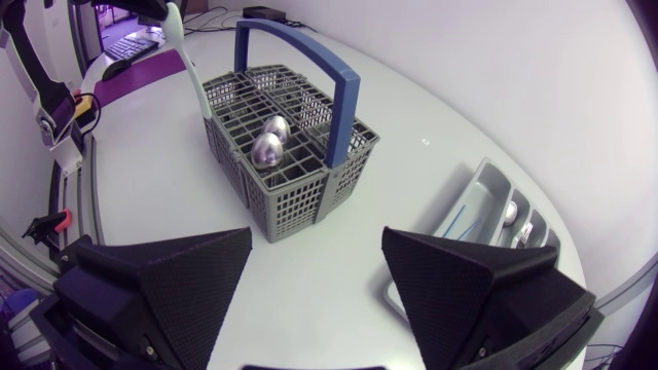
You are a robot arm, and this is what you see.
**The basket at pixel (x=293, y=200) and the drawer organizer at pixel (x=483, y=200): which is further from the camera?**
drawer organizer

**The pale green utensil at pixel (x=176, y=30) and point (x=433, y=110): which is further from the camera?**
point (x=433, y=110)

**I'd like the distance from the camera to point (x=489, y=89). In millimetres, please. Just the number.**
512

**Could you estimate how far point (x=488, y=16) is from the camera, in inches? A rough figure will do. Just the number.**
16

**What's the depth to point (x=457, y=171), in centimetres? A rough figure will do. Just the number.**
43

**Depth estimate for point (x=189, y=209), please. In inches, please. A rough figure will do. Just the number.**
11

